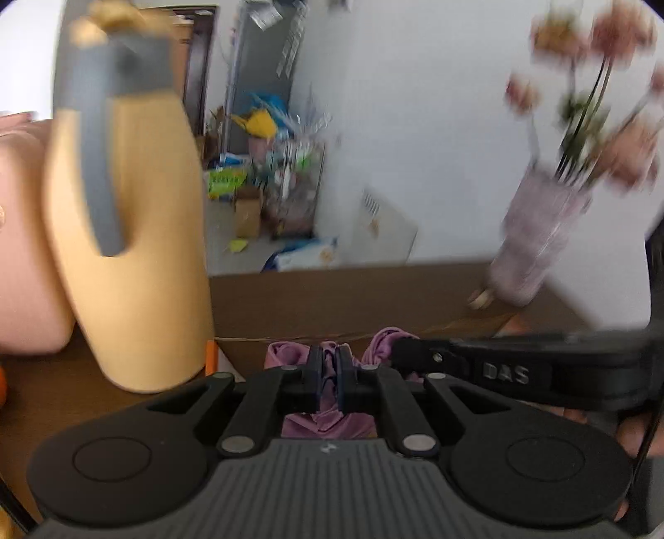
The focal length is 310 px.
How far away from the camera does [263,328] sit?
347mm

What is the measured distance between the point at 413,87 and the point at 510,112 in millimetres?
492

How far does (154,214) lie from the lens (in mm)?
173

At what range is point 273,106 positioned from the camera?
205.0 centimetres

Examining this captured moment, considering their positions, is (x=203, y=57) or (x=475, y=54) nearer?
(x=475, y=54)

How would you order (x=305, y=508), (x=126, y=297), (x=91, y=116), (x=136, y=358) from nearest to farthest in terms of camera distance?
(x=305, y=508) → (x=91, y=116) → (x=126, y=297) → (x=136, y=358)

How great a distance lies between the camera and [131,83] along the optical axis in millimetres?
128

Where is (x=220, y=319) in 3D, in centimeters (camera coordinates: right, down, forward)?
(-12.8, 5.0, 34.5)

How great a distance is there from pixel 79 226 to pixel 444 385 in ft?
0.720

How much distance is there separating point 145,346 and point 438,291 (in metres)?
0.417

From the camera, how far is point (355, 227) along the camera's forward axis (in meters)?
1.549

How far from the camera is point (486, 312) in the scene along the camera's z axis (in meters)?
0.455

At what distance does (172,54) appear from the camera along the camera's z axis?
5.87 inches

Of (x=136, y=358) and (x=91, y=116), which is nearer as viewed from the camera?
(x=91, y=116)

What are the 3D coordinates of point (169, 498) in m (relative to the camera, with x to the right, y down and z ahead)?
(-0.028, 0.038, 0.038)

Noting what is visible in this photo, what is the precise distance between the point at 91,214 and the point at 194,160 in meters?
0.085

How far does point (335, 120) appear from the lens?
1.672 m

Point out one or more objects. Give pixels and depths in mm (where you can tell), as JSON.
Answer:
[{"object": "tall yellow thermos jug", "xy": [120, 249], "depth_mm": 162}, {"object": "purple satin scrunchie", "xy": [328, 419]}, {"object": "pink suitcase", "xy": [25, 249]}]
